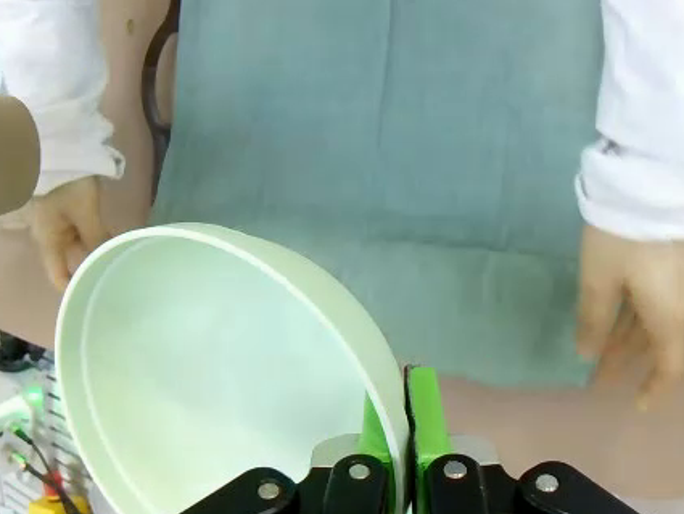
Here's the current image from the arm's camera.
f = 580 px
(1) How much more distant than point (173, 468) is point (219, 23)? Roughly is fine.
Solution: Point (219, 23) sits 31 centimetres further back.
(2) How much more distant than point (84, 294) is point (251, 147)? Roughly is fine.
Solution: Point (251, 147) sits 33 centimetres further back.
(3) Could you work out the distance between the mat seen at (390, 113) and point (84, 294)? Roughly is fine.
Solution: My estimate is 32 centimetres.
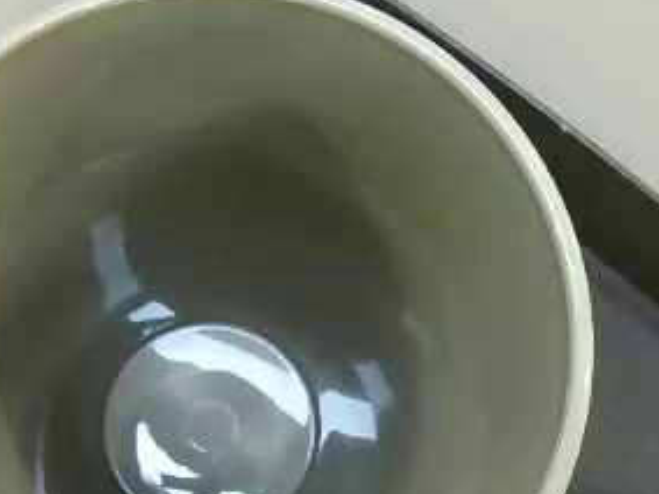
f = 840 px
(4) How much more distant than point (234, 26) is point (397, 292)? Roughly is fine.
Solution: Point (397, 292) sits 3 centimetres further back.
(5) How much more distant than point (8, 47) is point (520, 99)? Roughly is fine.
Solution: Point (520, 99) sits 16 centimetres further back.
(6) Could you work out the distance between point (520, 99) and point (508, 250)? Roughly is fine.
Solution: My estimate is 16 centimetres.
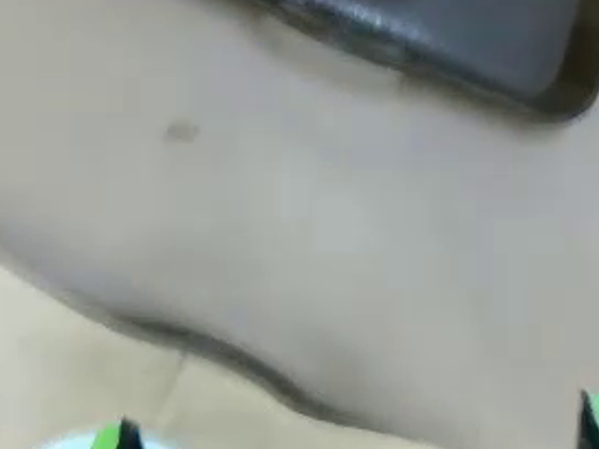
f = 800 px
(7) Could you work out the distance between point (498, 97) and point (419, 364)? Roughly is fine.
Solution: My estimate is 15 centimetres.
